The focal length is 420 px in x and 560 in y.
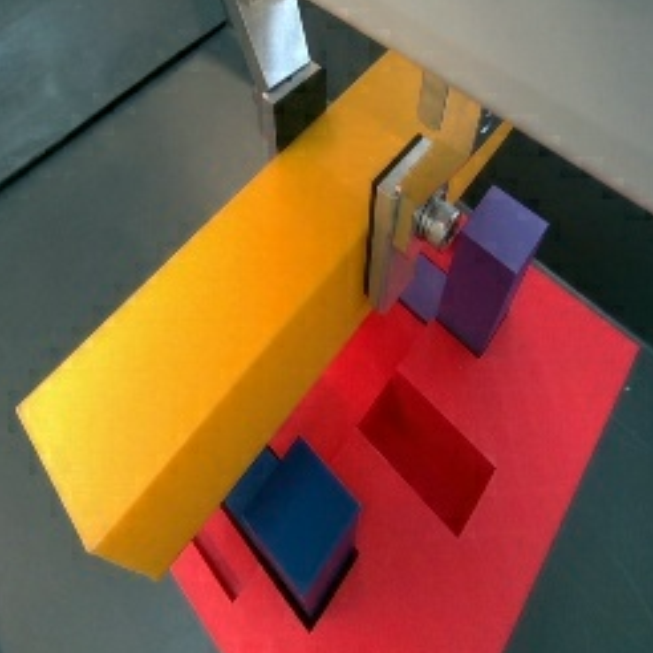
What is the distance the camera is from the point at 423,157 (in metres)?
0.11

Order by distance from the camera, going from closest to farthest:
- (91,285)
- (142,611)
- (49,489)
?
(142,611), (49,489), (91,285)

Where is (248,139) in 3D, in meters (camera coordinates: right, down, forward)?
(-0.073, -0.132, 0.386)

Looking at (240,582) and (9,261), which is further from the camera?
(9,261)

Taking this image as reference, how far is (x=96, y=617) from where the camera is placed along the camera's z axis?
0.751 feet

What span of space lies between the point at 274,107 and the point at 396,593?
0.16m

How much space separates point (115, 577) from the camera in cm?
23.7

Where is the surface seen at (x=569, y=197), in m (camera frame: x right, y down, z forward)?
(0.169, -0.067, 0.289)

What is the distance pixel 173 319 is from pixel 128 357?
0.01 metres

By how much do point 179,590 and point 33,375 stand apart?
0.534 ft

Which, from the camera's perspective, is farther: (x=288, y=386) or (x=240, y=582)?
(x=240, y=582)

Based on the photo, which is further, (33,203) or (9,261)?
(33,203)

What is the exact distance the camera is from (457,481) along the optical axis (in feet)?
0.79

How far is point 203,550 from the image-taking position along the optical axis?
198 mm

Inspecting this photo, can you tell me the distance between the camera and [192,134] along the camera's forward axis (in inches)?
15.42

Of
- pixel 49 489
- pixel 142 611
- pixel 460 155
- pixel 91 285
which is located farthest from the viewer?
pixel 91 285

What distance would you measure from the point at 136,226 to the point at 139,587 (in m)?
0.21

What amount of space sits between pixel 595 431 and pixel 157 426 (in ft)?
0.70

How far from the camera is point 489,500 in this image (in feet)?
0.65

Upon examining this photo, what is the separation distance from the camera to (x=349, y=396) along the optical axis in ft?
0.76

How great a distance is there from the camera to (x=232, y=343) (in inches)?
4.09

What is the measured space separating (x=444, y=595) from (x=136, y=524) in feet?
0.46

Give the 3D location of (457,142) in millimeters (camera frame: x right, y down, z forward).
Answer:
(33, -35, 103)
